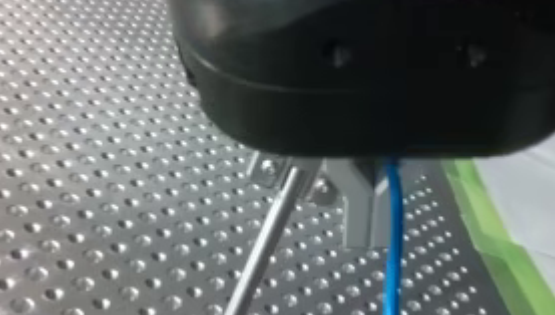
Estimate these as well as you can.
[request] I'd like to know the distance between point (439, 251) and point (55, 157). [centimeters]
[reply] 25.3 cm
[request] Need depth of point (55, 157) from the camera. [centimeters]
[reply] 35.7 cm
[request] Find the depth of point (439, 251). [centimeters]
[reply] 41.4 cm
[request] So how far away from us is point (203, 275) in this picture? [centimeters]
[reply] 31.2 cm
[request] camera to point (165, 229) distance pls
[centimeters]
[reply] 33.5 cm
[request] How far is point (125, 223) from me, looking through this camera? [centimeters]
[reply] 33.0 cm
